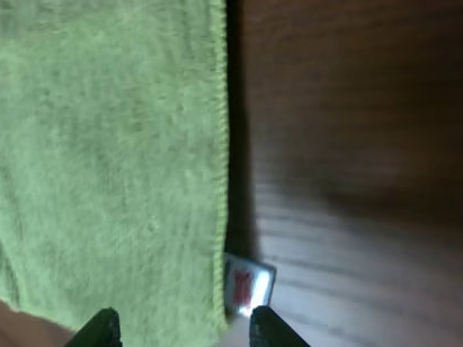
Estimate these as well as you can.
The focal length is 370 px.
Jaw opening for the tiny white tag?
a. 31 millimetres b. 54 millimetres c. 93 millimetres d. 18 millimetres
d
